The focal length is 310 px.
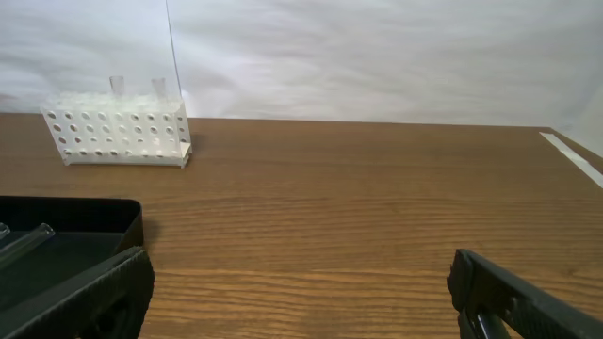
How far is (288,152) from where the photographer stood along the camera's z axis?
0.517 metres

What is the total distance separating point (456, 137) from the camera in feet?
1.960

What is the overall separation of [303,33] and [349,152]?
22.7 centimetres

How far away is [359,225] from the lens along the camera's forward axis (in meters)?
0.371

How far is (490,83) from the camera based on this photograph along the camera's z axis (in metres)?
0.606

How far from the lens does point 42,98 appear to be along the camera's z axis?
0.592m

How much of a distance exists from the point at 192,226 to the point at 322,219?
15.4cm

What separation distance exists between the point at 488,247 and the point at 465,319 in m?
0.314

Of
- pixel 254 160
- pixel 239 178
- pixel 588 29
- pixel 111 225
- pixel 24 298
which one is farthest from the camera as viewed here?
pixel 588 29

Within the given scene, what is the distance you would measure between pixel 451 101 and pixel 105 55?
0.670 meters

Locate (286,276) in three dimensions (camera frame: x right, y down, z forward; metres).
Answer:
(-0.015, 0.102, 0.302)

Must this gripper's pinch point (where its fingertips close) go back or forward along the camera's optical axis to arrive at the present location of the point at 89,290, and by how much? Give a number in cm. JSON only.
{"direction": "back", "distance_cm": 2.6}

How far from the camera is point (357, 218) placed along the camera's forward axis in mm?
381

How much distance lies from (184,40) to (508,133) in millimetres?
657

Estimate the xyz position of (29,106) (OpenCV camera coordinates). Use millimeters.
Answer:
(-536, -130, 600)

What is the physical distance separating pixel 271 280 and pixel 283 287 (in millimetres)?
14

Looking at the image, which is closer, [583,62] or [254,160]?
[254,160]

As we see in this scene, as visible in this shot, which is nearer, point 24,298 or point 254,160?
point 24,298

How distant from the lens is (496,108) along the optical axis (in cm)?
63.7

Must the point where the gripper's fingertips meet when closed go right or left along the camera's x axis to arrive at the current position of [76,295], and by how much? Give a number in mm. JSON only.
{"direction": "left", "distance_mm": 51}

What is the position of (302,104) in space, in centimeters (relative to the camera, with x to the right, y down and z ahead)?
(0.3, -13.8, 61.7)

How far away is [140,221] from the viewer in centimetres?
30.5

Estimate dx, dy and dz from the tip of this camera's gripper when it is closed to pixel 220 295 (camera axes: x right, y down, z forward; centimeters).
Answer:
(-7.4, 8.3, 18.2)

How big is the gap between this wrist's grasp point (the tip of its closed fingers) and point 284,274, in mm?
218

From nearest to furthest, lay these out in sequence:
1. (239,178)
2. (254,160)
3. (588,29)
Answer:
(239,178) < (254,160) < (588,29)

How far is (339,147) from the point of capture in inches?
21.34
